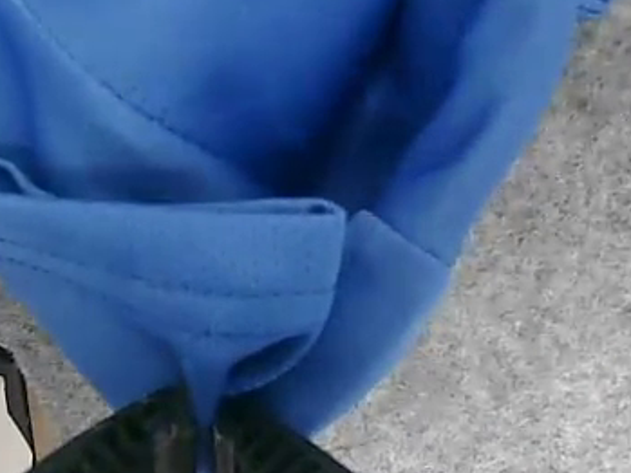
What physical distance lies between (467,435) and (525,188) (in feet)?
0.237

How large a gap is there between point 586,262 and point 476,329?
0.111 ft

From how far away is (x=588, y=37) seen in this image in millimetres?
200

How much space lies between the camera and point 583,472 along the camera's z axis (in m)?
0.246

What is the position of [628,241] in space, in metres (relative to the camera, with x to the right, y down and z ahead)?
(0.082, 0.001, 0.222)

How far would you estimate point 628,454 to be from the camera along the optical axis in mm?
248

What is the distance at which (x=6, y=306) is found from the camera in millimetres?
189

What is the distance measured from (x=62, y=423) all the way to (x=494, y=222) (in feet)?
0.398

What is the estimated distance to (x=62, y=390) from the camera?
200 millimetres

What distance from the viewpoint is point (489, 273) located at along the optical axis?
216 millimetres

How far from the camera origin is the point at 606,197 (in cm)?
21.6

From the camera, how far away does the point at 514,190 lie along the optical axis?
0.210 m

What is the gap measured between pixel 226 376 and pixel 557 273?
0.396 feet

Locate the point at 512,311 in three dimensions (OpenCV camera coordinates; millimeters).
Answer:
(52, 20, 222)

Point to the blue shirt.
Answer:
(203, 82)
